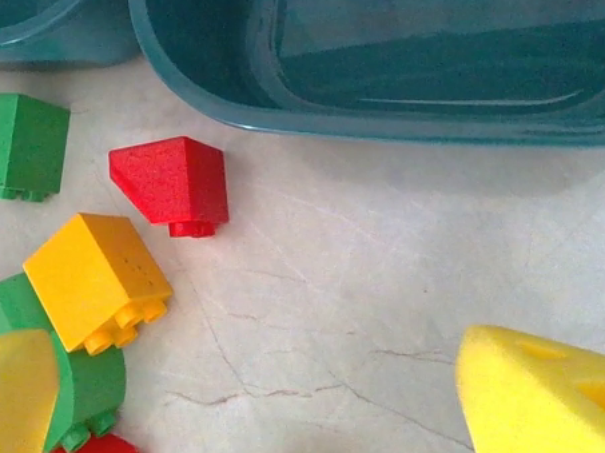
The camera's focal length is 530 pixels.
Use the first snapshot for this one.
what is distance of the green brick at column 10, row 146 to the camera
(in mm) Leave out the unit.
208
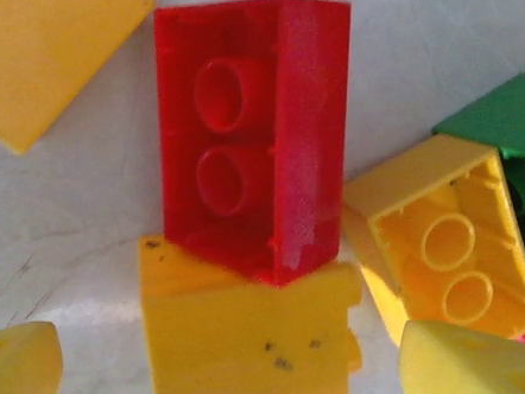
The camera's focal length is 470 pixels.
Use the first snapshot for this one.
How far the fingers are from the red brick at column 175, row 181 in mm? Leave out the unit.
92
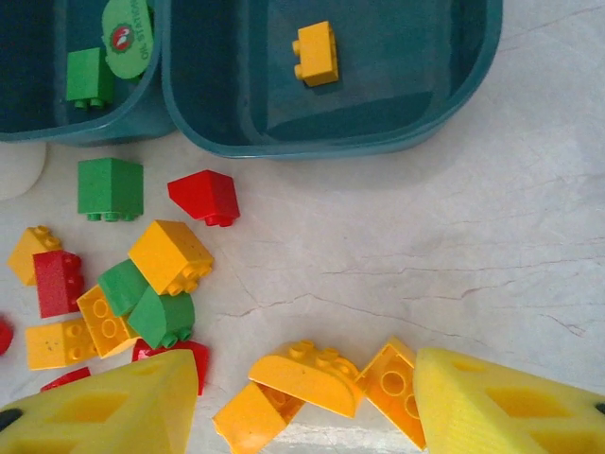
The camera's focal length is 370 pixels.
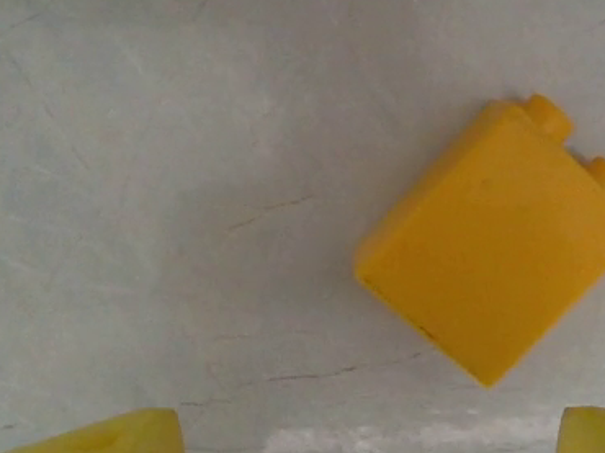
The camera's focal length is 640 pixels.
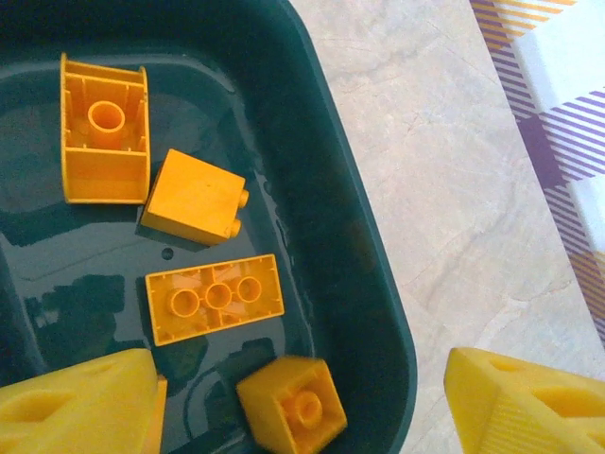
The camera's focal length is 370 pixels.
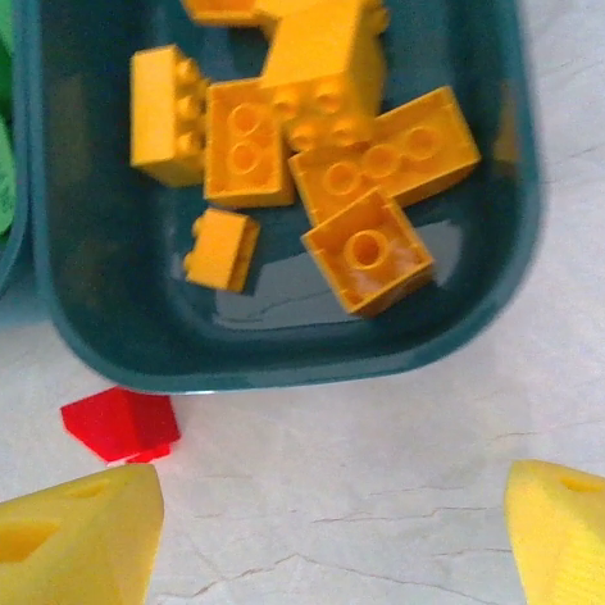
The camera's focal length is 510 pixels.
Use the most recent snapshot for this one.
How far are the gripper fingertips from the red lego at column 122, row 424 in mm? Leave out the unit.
133
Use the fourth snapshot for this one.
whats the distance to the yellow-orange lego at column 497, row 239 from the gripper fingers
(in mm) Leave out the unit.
37
